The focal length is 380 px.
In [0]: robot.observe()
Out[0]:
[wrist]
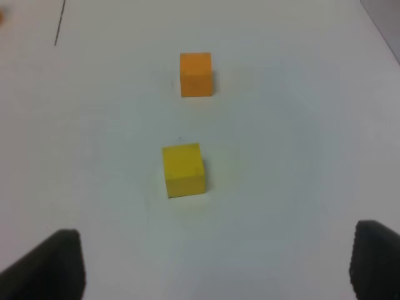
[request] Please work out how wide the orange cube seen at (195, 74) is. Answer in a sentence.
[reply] For the orange cube seen at (195, 74), the width is 4.0 centimetres.
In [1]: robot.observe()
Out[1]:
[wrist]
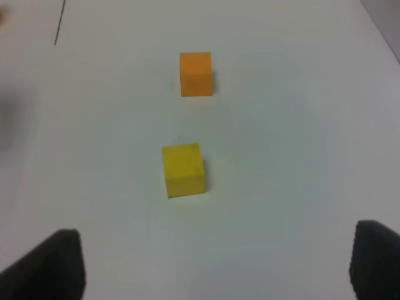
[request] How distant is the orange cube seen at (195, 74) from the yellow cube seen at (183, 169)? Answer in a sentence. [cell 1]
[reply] Going straight from the yellow cube seen at (183, 169) to the orange cube seen at (195, 74) covers 14.3 centimetres.
